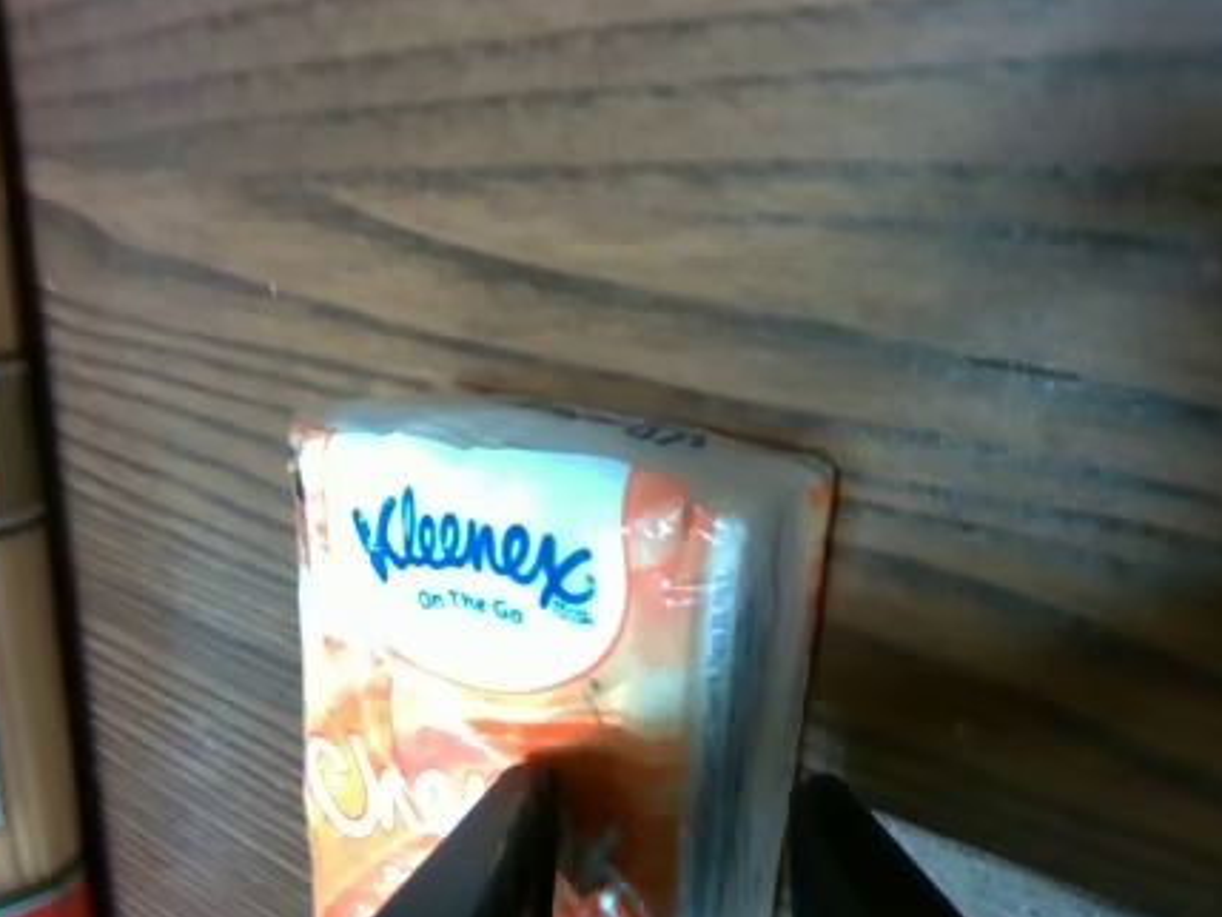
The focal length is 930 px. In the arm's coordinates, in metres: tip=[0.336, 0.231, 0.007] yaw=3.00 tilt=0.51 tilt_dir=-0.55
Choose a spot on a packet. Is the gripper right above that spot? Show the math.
Packet: pixel (559, 556)
Where the gripper would land: (679, 819)
Gap right in the picture ~ -0.010 m
Gap up in the picture ~ 0.029 m
Picture right, in the arm's axes = (cos(yaw), sin(yaw)) = (cos(3.00), sin(3.00)) = (-0.990, 0.141)
Picture up, in the arm's axes = (-sin(yaw), cos(yaw)) = (-0.141, -0.990)
Move = gap right * picture right + gap up * picture up = -0.010 * (-0.990, 0.141) + 0.029 * (-0.141, -0.990) = (0.006, -0.030) m
New position = tip + move = (0.336, 0.231) + (0.006, -0.030) = (0.342, 0.201) m
Distance to move = sqrt(0.006**2 + (-0.030)**2) = 0.031 m
Lined up (within 0.02 m)? 0.031 >= 0.02, so no
